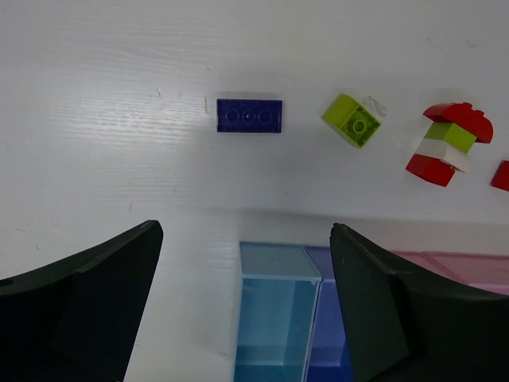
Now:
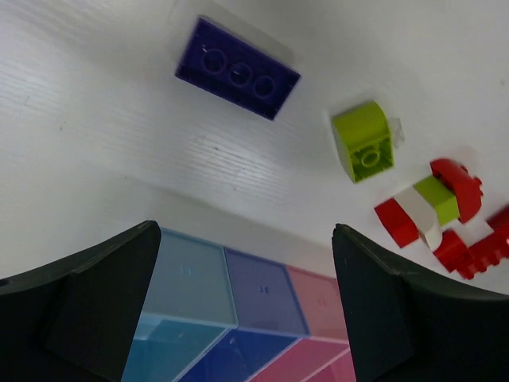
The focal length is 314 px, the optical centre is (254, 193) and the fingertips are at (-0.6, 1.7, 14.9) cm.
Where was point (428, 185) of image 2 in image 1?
[434, 129]
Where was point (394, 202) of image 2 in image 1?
[418, 156]
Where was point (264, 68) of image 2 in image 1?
[260, 106]
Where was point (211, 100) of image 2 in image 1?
[243, 138]
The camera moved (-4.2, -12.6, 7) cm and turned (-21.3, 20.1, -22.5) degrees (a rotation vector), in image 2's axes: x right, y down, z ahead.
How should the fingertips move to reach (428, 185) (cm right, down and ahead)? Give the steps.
In image 1: (434, 129)
Lens distortion: small
With the camera's turn undone = (434, 129) rotated by (21.3, -20.1, 22.5) degrees = (352, 68)
Parallax in y = 68 − 185 = -117 px
Pixels from centre = 68 − 193 = -125 px
Depth = (focal length × move down − pixels from centre × move ahead) ÷ parallax = (314 × (-12.6) − (-125) × 7) ÷ (-117) = (-3956.4 − (-875)) ÷ (-117) = -3081.4 ÷ (-117) = 26.3 cm
Right of the camera ≈ 14.7 cm
Down from the camera ≈ -0.8 cm
From the fingertips = (right, down, depth) − fingertips = (14.7, -0.8, 26.3) − (-0.6, 1.7, 14.9) = (15.3, -2.5, 11.4) cm
Between the fingers? no
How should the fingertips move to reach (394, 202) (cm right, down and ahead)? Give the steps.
In image 1: (418, 156)
Lens distortion: small
With the camera's turn undone = (418, 156) rotated by (21.3, -20.1, 22.5) degrees = (328, 86)
Parallax in y = 86 − 202 = -116 px
Pixels from centre = 86 − 193 = -107 px
Depth = (focal length × move down − pixels from centre × move ahead) ÷ parallax = (314 × (-12.6) − (-107) × 7) ÷ (-116) = (-3956.4 − (-749)) ÷ (-116) = -3207.4 ÷ (-116) = 27.7 cm
Right of the camera = (x − centre x) × depth ÷ focal length = (394 − 254) × 27.7 ÷ 314 = 12.4 cm
Down from the camera = (y − centre y) × depth ÷ focal length = (202 − 193) × 27.7 ÷ 314 = 0.8 cm
From the fingertips = (right, down, depth) − fingertips = (12.4, 0.8, 27.7) − (-0.6, 1.7, 14.9) = (13.0, -0.9, 12.8) cm
Between the fingers? no
